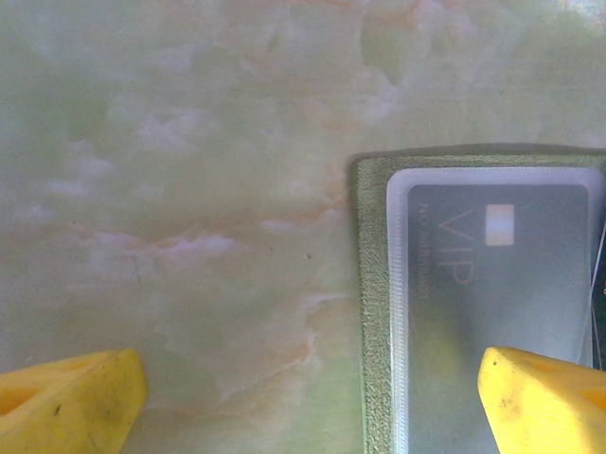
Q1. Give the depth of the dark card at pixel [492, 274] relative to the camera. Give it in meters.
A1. 0.107 m

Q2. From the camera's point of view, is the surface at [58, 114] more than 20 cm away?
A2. no

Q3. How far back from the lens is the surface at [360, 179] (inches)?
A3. 4.0 in

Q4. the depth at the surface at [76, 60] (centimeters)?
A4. 9.1 cm

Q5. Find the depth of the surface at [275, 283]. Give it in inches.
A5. 3.9 in

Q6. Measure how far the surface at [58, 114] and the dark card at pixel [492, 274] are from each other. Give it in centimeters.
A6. 12.4 cm

